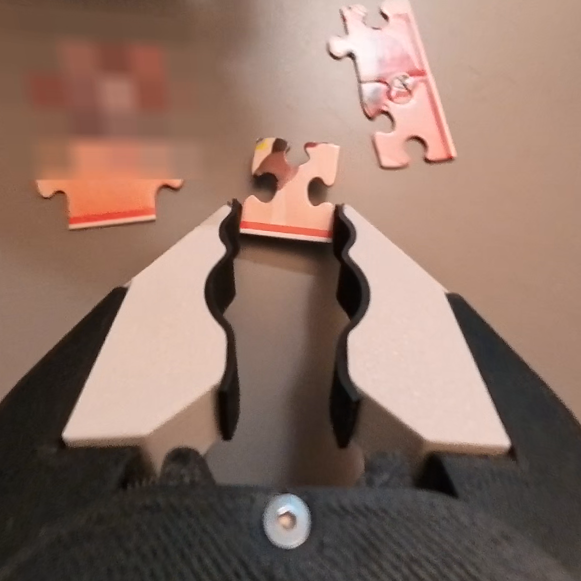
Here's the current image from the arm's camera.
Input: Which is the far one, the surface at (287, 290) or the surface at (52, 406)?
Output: the surface at (287, 290)
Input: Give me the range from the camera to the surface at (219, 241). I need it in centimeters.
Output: 10.8 centimeters
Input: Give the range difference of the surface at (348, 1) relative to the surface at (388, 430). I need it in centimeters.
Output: 9.9 centimeters
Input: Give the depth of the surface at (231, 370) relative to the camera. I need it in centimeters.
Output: 7.6 centimeters
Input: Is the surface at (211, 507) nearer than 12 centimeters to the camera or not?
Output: yes
